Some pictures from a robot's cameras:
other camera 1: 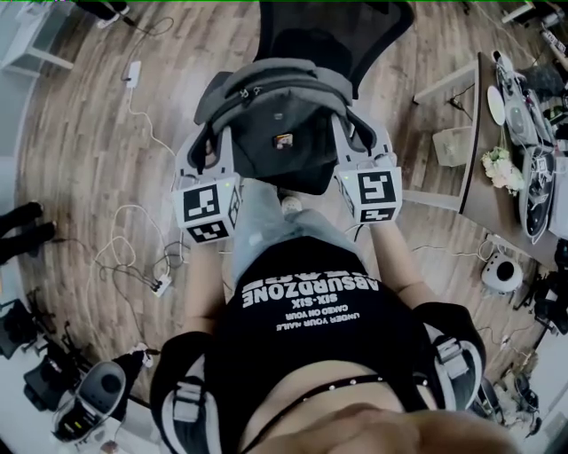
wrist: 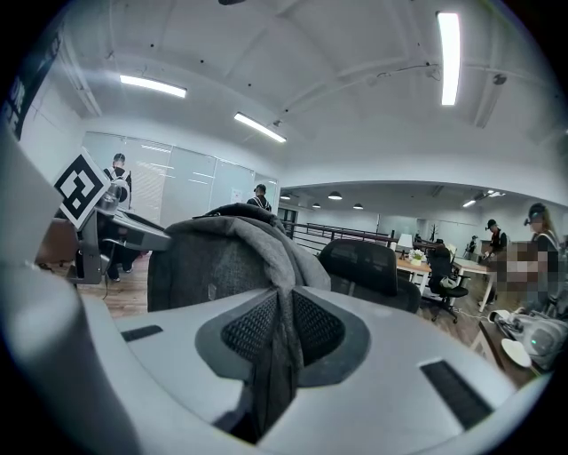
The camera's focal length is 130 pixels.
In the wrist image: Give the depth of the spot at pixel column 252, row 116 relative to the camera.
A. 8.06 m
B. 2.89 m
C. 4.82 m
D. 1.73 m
B. 2.89 m
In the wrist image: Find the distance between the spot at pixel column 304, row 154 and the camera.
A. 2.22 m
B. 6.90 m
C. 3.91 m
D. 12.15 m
C. 3.91 m
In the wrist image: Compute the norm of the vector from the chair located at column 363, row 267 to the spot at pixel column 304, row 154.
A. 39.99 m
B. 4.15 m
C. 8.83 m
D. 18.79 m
B. 4.15 m
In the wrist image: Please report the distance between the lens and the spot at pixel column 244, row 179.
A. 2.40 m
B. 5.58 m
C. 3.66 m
C. 3.66 m
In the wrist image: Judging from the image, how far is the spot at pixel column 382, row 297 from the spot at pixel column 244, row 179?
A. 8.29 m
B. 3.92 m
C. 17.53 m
B. 3.92 m
